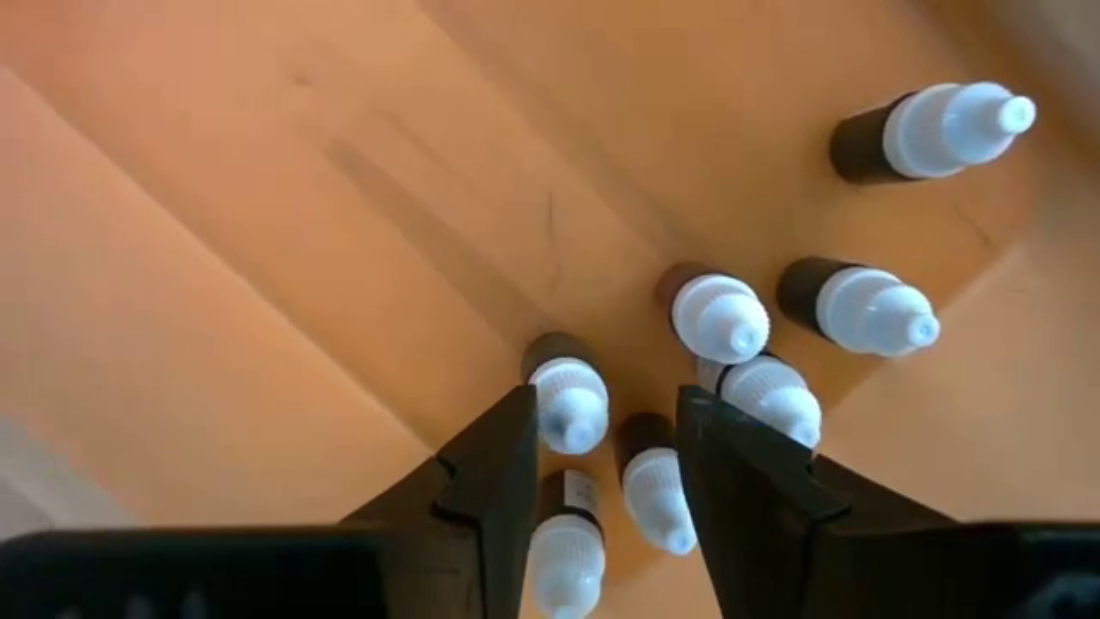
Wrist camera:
Would nudging the camera rightward bring the white cap at <719, 315> closer to the middle of the view?
Yes
If the camera had to dodge the pale ribbed cap at <877, 317>, which way should it dodge, left or right?
Left
